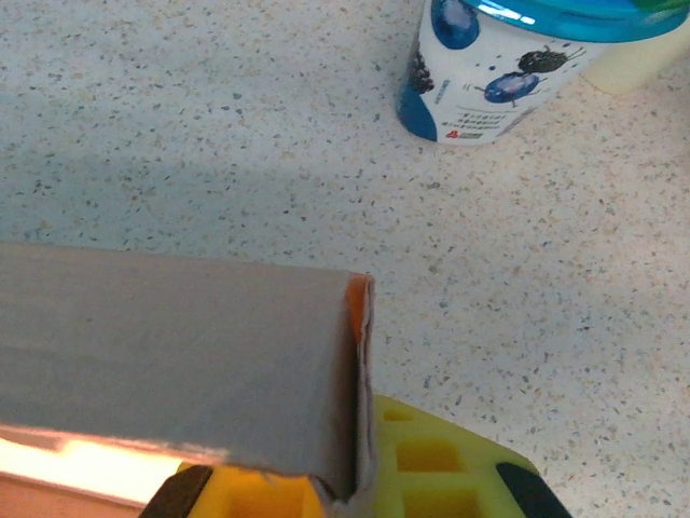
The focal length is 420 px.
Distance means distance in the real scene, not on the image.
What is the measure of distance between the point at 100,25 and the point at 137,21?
0.017 metres

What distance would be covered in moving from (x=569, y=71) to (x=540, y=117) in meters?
0.076

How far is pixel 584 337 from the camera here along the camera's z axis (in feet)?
0.674

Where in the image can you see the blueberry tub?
(508, 65)

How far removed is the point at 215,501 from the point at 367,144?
0.187 metres

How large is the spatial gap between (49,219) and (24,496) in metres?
0.106

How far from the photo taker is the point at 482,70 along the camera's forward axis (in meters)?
0.162

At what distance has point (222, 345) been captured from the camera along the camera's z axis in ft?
0.244

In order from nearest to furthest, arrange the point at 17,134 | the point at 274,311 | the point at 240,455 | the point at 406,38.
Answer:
the point at 240,455, the point at 274,311, the point at 17,134, the point at 406,38

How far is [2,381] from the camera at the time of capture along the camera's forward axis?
2.52 inches

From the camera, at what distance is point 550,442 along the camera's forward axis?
18.8cm

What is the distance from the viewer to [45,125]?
0.190m

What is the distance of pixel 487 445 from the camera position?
0.224ft

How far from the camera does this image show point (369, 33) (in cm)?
23.5

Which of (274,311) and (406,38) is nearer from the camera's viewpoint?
(274,311)

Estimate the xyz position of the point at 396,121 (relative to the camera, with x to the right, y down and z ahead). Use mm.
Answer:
(26, -75, 222)

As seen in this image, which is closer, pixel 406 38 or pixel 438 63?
pixel 438 63

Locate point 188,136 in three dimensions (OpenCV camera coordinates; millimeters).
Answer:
(-75, -60, 200)
